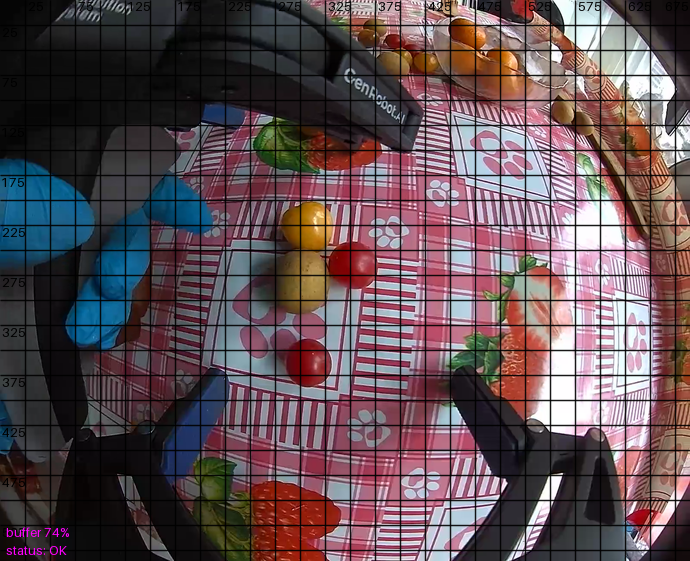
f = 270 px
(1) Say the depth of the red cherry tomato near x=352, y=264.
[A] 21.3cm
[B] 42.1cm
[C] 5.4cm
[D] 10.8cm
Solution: D
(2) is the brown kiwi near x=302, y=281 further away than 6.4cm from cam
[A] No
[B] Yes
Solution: B
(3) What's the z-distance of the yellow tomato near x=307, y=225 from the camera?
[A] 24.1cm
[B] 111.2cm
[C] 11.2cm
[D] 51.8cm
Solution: C
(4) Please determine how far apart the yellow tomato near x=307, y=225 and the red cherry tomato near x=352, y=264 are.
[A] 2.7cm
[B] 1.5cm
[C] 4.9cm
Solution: A
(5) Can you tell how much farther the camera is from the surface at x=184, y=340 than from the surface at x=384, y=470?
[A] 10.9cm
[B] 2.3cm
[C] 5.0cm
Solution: B
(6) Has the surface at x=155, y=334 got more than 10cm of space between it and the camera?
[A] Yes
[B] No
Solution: A
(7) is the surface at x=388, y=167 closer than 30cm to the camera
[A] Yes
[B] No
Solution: A
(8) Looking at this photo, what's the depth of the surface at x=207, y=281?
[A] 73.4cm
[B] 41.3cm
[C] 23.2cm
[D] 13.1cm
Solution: D
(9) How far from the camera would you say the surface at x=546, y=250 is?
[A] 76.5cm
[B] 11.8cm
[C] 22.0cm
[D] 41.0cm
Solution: B
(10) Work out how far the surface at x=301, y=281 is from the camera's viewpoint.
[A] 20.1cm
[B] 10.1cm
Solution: B
